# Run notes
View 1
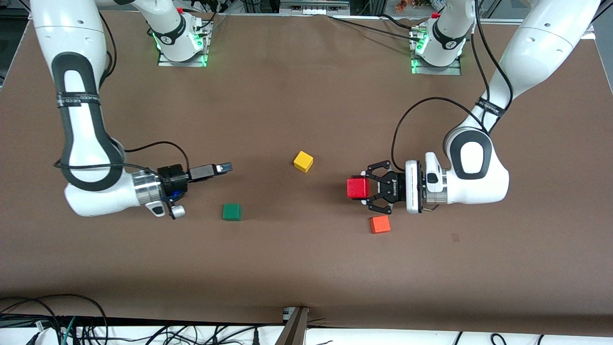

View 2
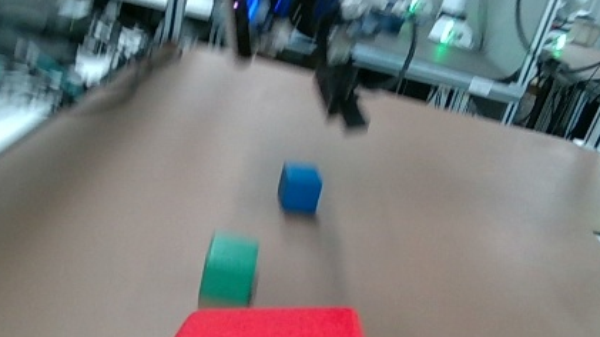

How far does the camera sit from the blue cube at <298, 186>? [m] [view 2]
0.763
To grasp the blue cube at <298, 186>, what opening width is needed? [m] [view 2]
0.059
